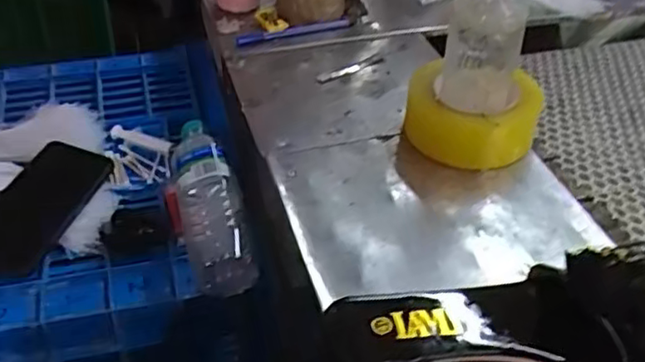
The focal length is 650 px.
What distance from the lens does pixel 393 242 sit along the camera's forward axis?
52.2cm

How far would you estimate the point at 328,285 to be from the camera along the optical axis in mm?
490

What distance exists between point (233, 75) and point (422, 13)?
26.3 centimetres

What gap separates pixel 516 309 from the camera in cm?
45.5

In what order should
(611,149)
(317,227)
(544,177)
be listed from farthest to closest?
(611,149), (544,177), (317,227)

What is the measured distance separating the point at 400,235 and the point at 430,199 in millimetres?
55

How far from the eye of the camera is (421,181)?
583mm

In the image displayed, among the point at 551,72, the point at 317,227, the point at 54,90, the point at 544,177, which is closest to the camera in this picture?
the point at 317,227

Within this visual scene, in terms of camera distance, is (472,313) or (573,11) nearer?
(472,313)

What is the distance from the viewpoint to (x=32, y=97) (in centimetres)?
88.4

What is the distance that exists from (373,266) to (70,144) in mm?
425

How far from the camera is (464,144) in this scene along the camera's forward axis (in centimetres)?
57.3

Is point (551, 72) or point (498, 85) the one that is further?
point (551, 72)

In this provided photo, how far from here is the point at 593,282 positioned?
16.95 inches

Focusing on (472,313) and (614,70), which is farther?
(614,70)

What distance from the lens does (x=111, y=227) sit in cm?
64.6

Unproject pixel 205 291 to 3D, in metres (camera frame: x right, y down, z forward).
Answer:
(-0.105, 0.100, 0.583)

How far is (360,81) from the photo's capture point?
0.70 metres

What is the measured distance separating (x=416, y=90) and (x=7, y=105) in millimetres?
596

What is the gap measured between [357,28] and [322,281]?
15.72 inches

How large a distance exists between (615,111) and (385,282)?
407mm

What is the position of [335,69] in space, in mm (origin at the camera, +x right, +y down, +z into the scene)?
(14, -124, 715)

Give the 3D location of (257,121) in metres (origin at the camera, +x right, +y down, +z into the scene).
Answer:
(-0.065, -0.059, 0.643)
